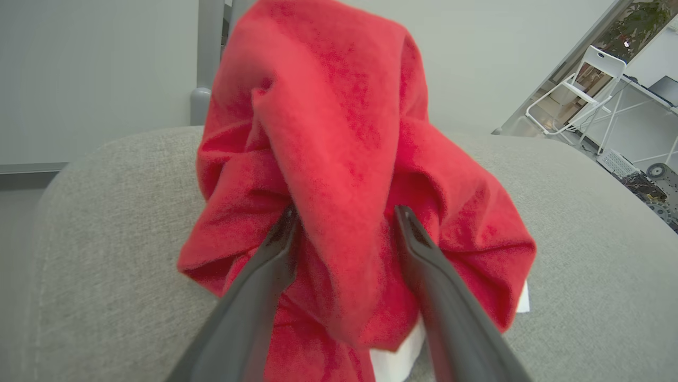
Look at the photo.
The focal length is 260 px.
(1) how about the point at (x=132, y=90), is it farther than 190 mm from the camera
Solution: Yes
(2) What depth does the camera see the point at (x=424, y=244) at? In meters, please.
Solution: 0.087
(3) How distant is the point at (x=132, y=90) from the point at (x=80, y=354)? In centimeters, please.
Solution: 41.5
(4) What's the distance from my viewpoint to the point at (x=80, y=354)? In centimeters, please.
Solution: 10.2
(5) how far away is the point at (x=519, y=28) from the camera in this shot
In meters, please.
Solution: 0.622
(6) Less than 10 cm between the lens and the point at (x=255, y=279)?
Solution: Yes
